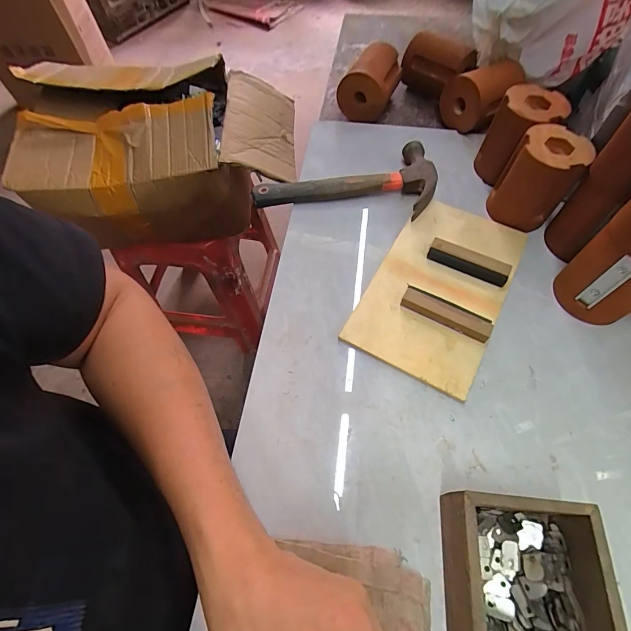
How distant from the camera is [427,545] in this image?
1.042ft

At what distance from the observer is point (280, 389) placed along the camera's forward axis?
1.256 feet

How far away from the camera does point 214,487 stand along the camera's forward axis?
8.88 inches

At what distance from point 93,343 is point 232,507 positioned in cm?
16.4

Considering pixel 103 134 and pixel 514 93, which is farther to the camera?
pixel 103 134

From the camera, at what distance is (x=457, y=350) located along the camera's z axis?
392 mm

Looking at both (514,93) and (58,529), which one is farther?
(514,93)

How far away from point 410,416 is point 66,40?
2504mm

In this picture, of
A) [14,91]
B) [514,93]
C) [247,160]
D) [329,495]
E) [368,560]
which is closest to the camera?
[368,560]

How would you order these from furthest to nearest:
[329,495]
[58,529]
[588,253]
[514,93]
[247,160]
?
[247,160] > [514,93] > [588,253] > [329,495] > [58,529]

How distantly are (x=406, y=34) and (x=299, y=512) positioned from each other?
0.958m

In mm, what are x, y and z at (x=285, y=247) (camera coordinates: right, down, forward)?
(-39, -88, 477)

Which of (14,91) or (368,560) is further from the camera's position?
(14,91)

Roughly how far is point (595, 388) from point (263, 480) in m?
0.352

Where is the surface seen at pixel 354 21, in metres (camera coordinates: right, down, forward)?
(0.077, -0.587, 0.732)

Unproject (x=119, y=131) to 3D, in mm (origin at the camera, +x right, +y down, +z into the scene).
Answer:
(-359, -336, 672)

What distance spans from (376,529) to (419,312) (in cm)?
22.2

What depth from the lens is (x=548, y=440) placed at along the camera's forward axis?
357 millimetres

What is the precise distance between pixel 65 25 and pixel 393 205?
236.8 centimetres

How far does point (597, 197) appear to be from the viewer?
396mm

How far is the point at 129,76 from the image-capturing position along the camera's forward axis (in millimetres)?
836

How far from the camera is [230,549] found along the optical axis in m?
0.204

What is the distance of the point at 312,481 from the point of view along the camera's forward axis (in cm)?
34.4
